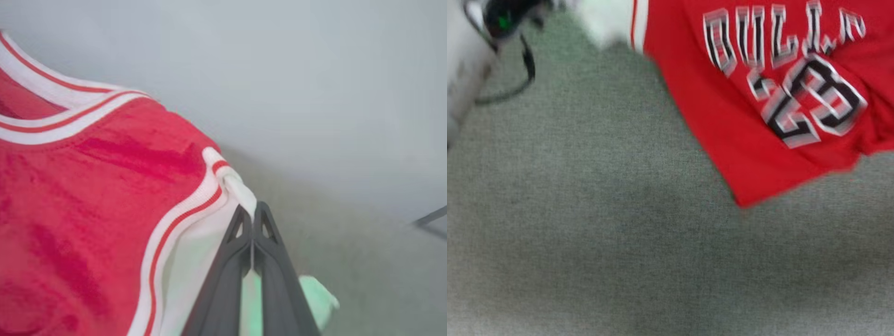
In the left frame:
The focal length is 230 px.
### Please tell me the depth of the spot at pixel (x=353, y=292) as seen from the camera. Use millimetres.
about 151 millimetres

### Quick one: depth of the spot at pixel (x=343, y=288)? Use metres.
about 0.154 metres

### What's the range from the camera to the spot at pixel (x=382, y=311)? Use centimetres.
about 14.1 centimetres

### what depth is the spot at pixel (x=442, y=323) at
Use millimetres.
about 131 millimetres

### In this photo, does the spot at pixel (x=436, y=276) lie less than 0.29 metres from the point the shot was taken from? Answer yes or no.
yes

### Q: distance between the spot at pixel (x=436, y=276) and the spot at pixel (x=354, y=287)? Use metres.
about 0.068 metres

